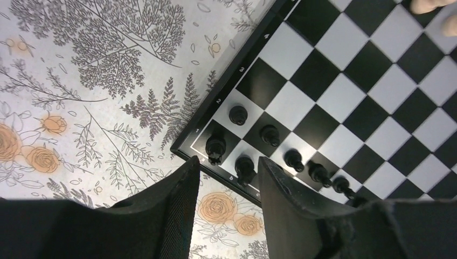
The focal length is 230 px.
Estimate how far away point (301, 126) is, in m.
0.205
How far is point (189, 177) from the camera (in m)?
0.108
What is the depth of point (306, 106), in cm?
19.9
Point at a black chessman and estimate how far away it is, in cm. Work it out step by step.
Location: (243, 164)
Opposite edges: (243, 156), (247, 184)
Span in the image = √((247 - 243)² + (184 - 156)²) = 28 px
Real span ≈ 2.6 cm
Distance from the camera = focal length · real span / span in the image = 230 · 2.6 / 28 = 21.4 cm
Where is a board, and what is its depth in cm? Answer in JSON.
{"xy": [341, 76], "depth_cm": 19.3}
